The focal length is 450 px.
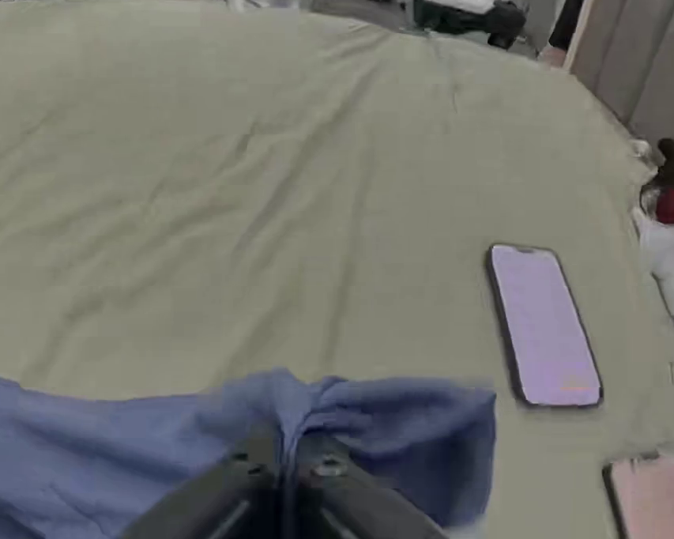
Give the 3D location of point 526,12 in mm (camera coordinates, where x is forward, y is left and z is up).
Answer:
(2798, -1453, 1868)

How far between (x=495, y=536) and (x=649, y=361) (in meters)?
0.219

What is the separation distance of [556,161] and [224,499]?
604mm

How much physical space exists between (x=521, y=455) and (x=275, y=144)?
377 millimetres

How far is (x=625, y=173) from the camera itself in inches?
22.22

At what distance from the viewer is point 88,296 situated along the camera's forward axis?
0.289 meters

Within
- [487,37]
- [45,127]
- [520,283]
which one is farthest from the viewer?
[487,37]

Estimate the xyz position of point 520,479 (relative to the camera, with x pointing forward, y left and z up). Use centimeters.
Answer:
(25.3, -11.7, -13.4)

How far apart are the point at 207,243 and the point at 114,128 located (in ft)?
0.733

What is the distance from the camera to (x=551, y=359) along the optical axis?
0.315 m

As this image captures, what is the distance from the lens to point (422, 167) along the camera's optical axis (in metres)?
0.482

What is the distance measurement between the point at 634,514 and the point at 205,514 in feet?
0.991

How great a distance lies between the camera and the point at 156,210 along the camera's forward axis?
0.364m

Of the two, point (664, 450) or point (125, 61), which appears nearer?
point (664, 450)

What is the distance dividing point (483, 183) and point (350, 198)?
0.542ft

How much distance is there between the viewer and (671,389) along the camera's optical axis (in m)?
0.312

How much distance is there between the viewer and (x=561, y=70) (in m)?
0.906

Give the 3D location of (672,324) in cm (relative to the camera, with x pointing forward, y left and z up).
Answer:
(36.3, -33.0, -5.9)

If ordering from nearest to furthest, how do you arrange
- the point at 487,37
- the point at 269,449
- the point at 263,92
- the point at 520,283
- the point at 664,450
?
the point at 269,449
the point at 664,450
the point at 520,283
the point at 263,92
the point at 487,37

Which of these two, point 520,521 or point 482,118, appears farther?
point 482,118

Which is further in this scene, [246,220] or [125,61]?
[125,61]

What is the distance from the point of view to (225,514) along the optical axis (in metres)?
0.071

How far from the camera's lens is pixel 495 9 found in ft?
7.645
